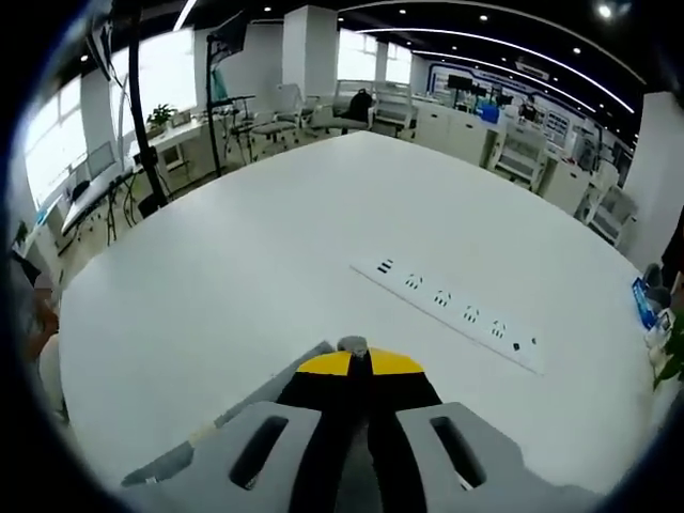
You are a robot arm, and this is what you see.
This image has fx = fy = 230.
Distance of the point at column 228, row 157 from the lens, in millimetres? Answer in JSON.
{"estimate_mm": 2662}
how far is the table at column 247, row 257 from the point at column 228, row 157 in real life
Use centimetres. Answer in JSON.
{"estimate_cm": 316.3}
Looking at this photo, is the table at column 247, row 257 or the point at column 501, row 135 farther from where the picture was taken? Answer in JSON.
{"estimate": "point at column 501, row 135"}
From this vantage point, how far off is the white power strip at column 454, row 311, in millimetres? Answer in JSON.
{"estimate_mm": 242}
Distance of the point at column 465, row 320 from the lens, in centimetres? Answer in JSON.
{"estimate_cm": 23.3}
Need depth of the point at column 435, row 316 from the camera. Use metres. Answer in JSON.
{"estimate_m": 0.237}
